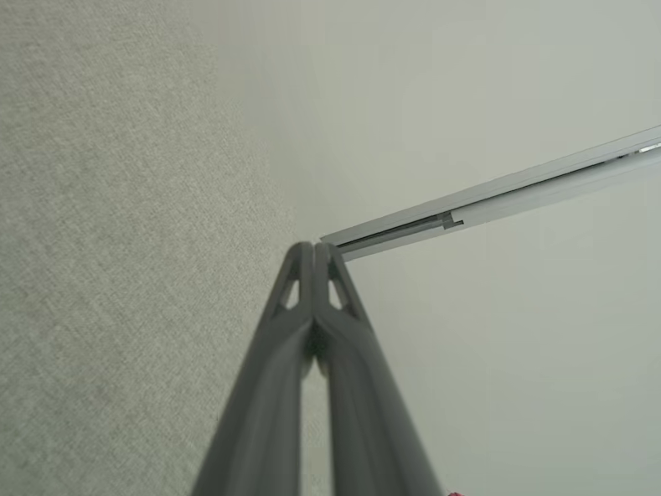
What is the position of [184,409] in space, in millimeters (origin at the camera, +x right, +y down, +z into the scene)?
(-69, 77, 198)

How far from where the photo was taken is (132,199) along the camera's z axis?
0.674 feet

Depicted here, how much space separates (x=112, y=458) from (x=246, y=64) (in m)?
0.631

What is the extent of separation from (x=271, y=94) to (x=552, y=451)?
1.037m

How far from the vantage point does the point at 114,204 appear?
19.4cm

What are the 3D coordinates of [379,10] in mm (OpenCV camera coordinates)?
(74, -353, 585)

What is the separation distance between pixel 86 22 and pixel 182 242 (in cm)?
13.2

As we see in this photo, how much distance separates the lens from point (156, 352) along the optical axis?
0.630ft

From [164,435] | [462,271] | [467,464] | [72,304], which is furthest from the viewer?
[467,464]

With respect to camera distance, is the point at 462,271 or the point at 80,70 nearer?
the point at 80,70

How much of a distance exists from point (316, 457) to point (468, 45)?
0.578 m

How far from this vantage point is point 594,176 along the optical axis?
2.169 ft

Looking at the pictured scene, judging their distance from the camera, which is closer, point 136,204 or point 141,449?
point 141,449

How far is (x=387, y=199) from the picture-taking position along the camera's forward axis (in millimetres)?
743

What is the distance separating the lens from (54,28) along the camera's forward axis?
0.192 m

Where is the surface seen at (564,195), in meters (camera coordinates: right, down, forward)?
(0.396, -0.090, 0.688)

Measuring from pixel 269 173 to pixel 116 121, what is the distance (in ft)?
0.557

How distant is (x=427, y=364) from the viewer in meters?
0.930

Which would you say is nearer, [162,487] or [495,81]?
[162,487]

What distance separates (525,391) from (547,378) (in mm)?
59

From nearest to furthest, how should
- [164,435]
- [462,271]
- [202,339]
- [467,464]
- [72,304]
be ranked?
[72,304], [164,435], [202,339], [462,271], [467,464]

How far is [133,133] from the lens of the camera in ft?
0.721

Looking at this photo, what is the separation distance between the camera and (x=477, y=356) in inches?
35.25
